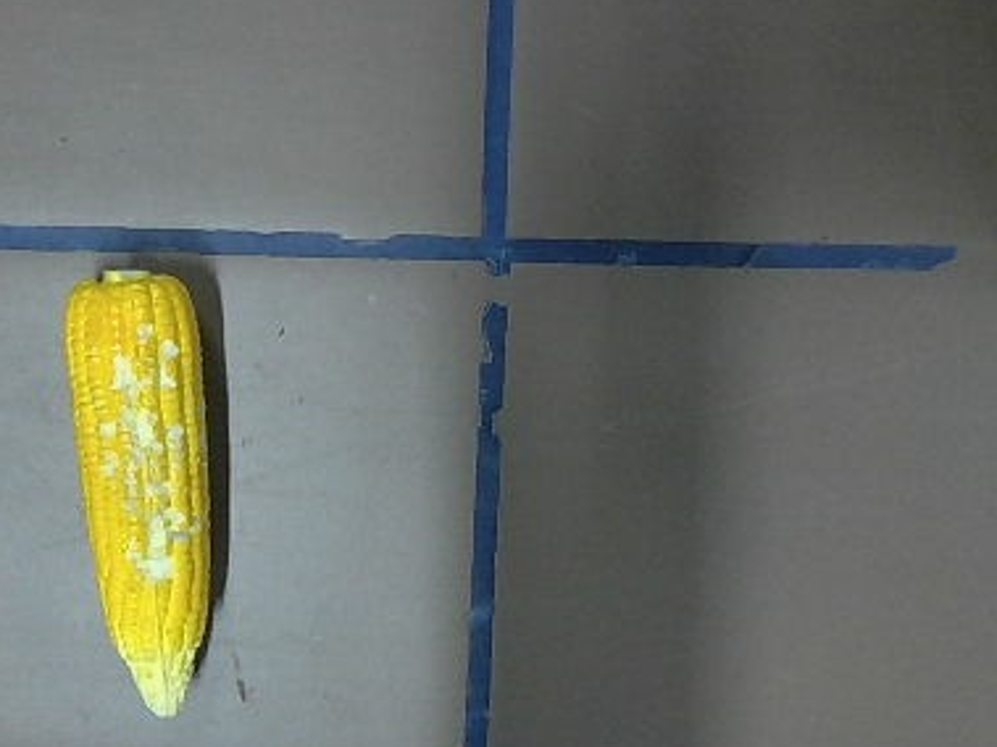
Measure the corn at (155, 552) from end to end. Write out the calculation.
Physical span ≈ 18.2 cm
Opposite edges: (124, 273), (173, 715)
Apparent span = √((173 - 124)² + (715 - 273)²) = 445 px
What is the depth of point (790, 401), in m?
0.500
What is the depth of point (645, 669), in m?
0.522
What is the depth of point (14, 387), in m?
0.503
